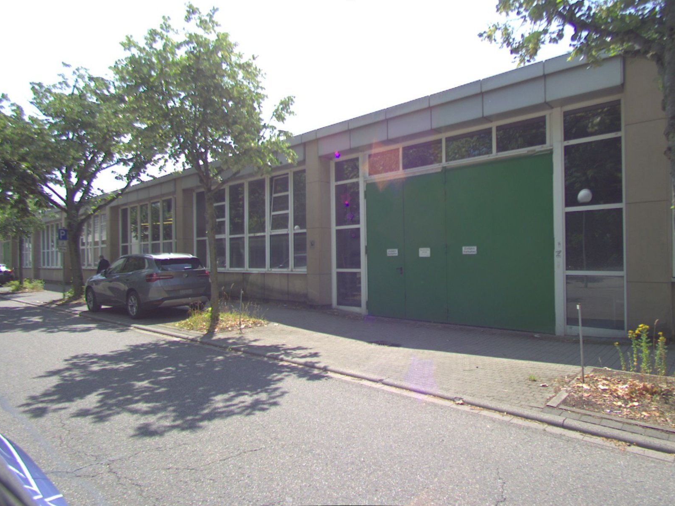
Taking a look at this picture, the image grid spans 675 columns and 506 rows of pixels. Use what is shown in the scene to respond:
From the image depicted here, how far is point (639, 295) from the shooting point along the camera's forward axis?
652 cm

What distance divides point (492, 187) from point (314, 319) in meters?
5.13

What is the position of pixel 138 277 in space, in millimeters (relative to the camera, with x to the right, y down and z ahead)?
(-5060, 598, 10919)

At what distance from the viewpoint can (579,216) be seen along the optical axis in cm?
751

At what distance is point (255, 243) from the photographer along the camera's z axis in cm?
1511

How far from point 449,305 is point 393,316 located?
1.59 meters

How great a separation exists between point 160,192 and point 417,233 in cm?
1235

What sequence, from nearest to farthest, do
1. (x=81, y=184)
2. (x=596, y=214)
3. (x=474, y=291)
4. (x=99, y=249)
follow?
(x=596, y=214) < (x=474, y=291) < (x=81, y=184) < (x=99, y=249)

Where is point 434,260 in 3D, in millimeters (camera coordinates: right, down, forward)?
(2223, 170, 9569)

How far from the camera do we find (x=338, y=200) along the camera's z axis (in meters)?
12.2

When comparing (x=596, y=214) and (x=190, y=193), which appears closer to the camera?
(x=596, y=214)

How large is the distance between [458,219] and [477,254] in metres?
0.87

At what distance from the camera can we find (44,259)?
108ft

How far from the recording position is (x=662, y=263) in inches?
247

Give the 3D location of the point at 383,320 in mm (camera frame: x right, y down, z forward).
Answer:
(1150, 1621, 10402)

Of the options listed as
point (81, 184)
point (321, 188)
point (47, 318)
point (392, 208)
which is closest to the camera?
point (392, 208)

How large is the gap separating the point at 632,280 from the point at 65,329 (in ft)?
37.9

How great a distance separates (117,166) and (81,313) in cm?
484

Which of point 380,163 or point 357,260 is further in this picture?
point 380,163

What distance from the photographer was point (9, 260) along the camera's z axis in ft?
133

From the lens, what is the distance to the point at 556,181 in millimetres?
7709

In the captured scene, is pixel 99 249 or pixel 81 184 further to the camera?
pixel 99 249

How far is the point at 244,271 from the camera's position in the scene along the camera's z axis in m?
14.7
